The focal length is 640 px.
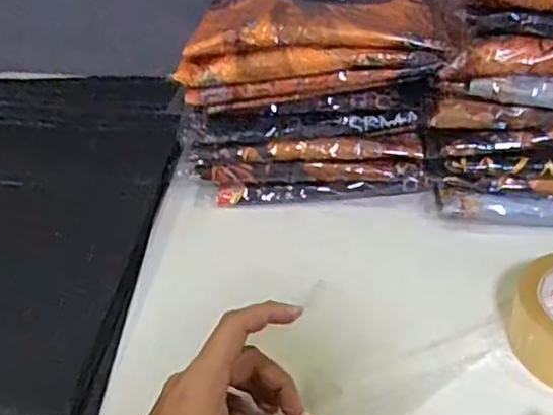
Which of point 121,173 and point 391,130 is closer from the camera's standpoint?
point 391,130

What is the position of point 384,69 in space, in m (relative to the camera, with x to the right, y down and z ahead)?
(0.097, -0.125, 0.570)

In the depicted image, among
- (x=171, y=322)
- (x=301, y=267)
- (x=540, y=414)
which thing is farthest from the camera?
(x=301, y=267)

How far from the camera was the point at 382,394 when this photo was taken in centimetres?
47.5

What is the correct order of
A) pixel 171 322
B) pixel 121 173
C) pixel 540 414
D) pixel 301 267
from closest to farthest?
pixel 540 414, pixel 171 322, pixel 301 267, pixel 121 173

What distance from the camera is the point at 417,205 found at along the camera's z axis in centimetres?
63.4

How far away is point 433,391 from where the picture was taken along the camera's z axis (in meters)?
0.47

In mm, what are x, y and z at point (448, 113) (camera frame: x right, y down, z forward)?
(156, -86, 571)

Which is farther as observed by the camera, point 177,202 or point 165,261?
point 177,202

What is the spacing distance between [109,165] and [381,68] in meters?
0.37

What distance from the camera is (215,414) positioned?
1.237 ft

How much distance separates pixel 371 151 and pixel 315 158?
0.06 metres

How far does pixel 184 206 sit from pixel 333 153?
0.517 ft

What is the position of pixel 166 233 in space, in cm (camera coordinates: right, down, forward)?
(-10.4, 2.5, 61.6)

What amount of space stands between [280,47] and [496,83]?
19.6cm

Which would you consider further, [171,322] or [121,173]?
[121,173]

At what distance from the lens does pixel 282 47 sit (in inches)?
22.59

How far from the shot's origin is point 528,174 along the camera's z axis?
23.41 inches

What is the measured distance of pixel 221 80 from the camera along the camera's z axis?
1.925 ft

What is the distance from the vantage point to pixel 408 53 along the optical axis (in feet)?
1.82

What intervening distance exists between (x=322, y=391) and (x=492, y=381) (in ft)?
0.42

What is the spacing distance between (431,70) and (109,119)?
40.9cm

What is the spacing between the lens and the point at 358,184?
63.2 cm
